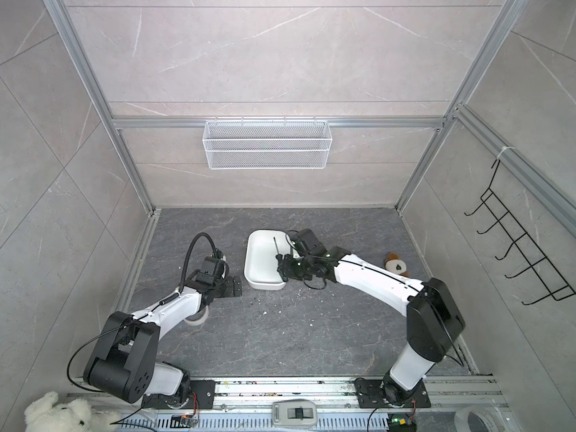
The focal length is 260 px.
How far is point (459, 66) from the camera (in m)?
0.813
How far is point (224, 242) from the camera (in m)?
1.100
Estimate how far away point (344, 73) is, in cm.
82.4
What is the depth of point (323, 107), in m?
0.909
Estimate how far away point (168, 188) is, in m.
1.181
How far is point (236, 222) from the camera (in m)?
1.177
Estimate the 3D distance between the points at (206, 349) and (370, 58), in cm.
103.2
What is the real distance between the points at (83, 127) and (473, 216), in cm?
126.6
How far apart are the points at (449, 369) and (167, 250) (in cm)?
105.5
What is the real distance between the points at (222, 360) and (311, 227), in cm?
63.7
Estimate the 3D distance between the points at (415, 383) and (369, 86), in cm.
86.3
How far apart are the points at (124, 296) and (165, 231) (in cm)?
31.0
